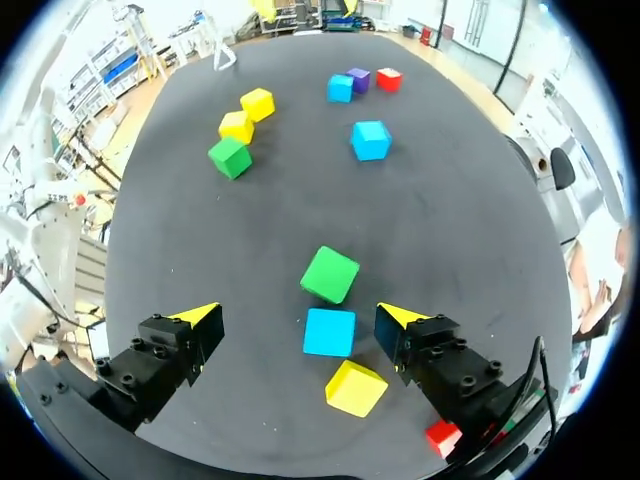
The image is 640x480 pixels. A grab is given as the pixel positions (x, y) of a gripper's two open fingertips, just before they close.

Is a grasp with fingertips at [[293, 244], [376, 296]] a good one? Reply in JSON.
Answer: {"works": true}

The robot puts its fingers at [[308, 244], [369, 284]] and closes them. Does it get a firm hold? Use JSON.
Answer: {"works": true}

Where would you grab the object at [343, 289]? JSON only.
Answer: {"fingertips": [[282, 281], [373, 285]]}

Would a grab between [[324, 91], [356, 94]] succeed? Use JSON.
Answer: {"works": true}

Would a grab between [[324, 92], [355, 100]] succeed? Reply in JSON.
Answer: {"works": true}

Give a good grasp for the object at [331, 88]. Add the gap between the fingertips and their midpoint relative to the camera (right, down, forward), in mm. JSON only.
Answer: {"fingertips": [[322, 90], [358, 95]], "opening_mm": 52, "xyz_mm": [50, -202, 253]}

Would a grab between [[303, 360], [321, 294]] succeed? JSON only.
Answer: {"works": false, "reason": "blocked"}

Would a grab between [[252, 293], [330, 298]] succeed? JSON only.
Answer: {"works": false, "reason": "finger_hits_object"}

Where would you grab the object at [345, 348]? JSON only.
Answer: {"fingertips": [[291, 326], [363, 333]]}

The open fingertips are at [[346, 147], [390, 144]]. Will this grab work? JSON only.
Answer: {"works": true}

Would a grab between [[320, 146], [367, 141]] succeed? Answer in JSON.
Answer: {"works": false, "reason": "finger_hits_object"}

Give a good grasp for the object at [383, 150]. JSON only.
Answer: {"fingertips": [[336, 128], [400, 169]]}

